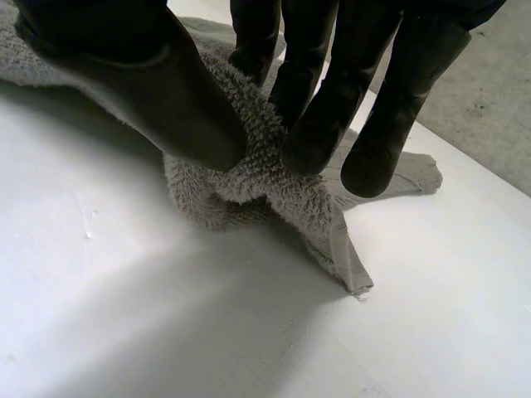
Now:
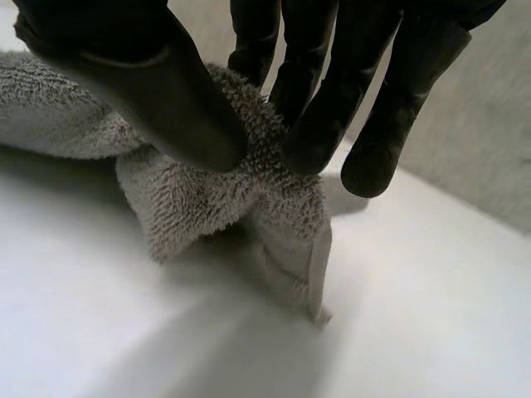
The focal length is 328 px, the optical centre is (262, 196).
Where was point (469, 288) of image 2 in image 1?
out of view
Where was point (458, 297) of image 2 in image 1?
[521, 300]
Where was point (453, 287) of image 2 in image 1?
[516, 288]
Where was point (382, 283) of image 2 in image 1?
[439, 272]
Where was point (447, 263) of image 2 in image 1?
[512, 263]
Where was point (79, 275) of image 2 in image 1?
[147, 219]
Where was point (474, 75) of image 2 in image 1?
out of view
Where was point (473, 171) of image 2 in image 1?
out of view
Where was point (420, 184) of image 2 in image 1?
[490, 176]
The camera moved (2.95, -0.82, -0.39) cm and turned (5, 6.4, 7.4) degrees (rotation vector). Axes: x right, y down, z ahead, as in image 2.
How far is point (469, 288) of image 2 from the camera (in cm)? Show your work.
In image 1: out of view, so can't triangulate
Depth ≈ 41.3 cm
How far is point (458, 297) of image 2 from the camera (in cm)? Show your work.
In image 1: (521, 300)
Lens distortion: small
With the camera's turn undone = (521, 300) rotated by (-5, -6.4, -7.4) degrees = (484, 292)
Shift in x = 484 - 458 = 26 px
Pixels from centre = 484 - 262 = 222 px
Depth = (focal length · move right - pixels from centre · move ahead) / shift = (328 · 2.95 - 222 · (-0.39)) / 26 = (967.6 - (-86.58)) / 26 = 1054.18 / 26 = 40.5 cm
